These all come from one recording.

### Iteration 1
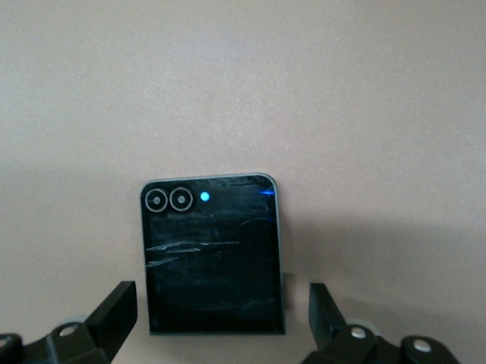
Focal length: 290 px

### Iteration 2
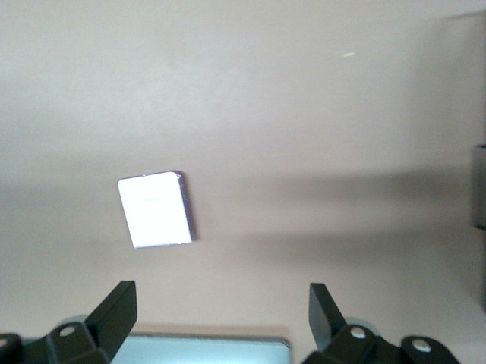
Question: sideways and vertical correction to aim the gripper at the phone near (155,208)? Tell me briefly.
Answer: It needs 4 in to the left and 0 in up.

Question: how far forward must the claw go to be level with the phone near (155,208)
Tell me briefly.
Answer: 8 in from the fingertips.


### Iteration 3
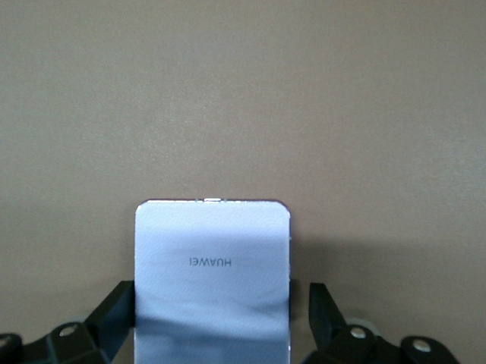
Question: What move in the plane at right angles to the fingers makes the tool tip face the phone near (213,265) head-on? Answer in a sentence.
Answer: Move 0 in to the left and 1 in up to align with the phone near (213,265).


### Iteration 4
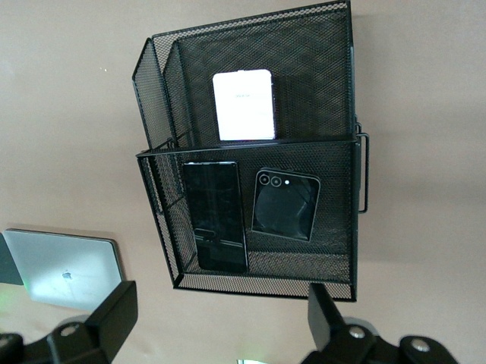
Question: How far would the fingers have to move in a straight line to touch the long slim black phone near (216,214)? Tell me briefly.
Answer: It measures 8 in.


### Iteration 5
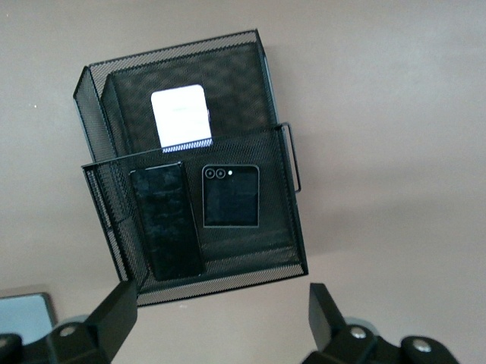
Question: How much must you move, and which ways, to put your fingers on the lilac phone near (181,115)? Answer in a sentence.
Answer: That's 3 in to the left, 5 in up and 10 in forward.

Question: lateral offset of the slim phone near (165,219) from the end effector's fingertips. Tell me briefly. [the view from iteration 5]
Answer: 4 in to the left, approximately.

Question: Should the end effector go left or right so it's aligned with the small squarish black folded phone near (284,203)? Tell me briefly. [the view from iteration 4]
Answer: Right, as far as I can tell.

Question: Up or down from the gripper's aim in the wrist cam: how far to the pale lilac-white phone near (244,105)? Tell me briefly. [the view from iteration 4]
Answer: You need 5 in up.

